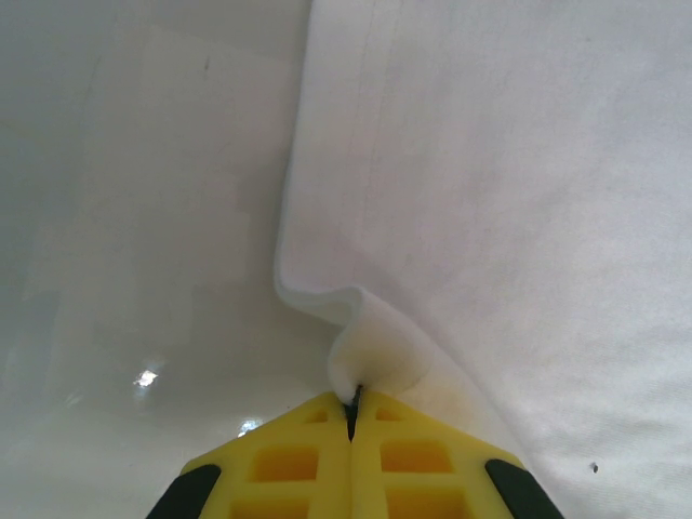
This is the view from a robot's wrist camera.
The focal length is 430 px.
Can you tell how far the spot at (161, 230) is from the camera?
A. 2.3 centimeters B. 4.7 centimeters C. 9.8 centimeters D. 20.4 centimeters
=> C.
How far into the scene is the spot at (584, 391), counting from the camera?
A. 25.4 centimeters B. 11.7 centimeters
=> B.
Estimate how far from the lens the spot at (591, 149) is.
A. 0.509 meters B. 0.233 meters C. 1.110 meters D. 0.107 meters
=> D.
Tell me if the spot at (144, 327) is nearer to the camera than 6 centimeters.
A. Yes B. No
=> B.
